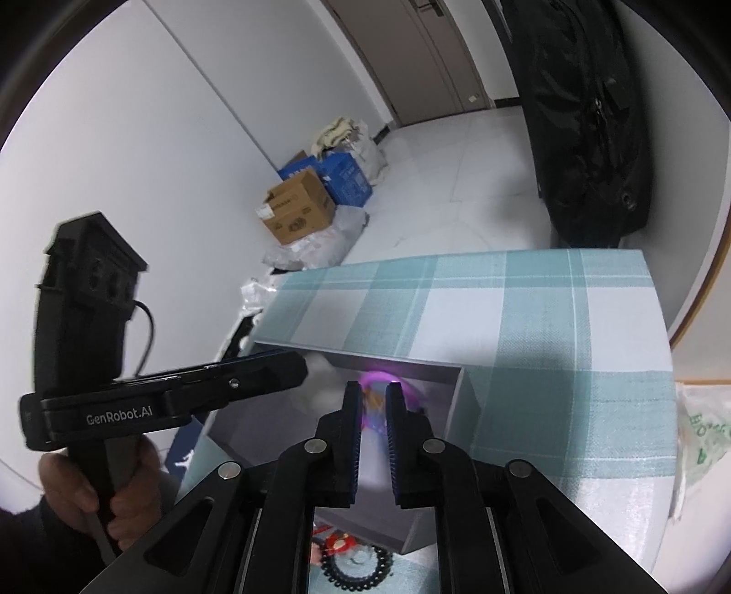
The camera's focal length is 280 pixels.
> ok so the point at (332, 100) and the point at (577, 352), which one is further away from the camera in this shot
the point at (332, 100)
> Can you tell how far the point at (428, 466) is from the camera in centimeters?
7.2 cm
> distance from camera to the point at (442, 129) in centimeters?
164.9 cm
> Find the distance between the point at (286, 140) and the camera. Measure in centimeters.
120.9 cm
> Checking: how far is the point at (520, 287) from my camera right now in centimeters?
21.1 cm
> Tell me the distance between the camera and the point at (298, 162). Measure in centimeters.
112.4 cm
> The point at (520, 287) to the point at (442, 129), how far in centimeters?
199.1 cm
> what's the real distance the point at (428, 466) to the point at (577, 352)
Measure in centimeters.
15.2 cm
